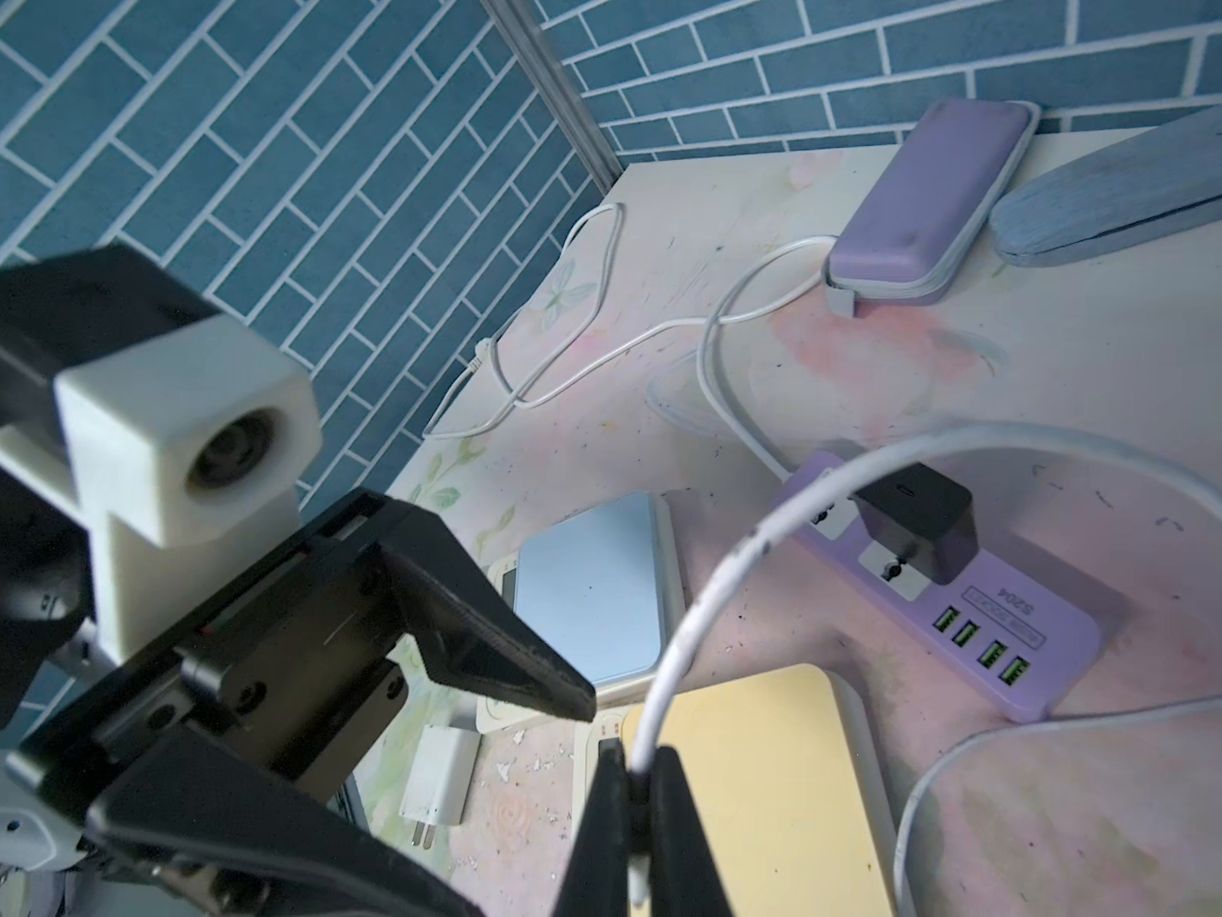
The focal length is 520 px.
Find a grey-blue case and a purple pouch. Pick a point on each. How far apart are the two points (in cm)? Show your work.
Grey-blue case: pixel (1203, 186), depth ≈ 27.7 cm
Purple pouch: pixel (918, 221), depth ≈ 34.6 cm
Gap in the image plane ≈ 11.5 cm
Depth gap = 34.6 − 27.7 = 6.9 cm
Straight-line distance = √(gap in the image plane² + depth gap²) = √(11.5² + 6.9²) = 13.4 cm
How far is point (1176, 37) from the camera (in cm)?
30.3
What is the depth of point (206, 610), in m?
0.128
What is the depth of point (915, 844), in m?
0.237
